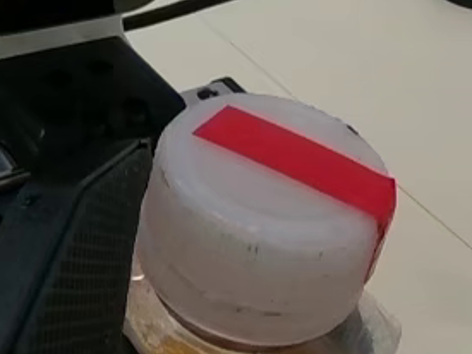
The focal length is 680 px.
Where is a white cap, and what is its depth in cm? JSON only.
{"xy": [251, 255], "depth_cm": 10.4}
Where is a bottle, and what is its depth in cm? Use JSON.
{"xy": [260, 329], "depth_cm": 11.1}
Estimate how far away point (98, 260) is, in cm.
7.8
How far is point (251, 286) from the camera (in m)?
0.11
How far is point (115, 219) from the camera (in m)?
0.09
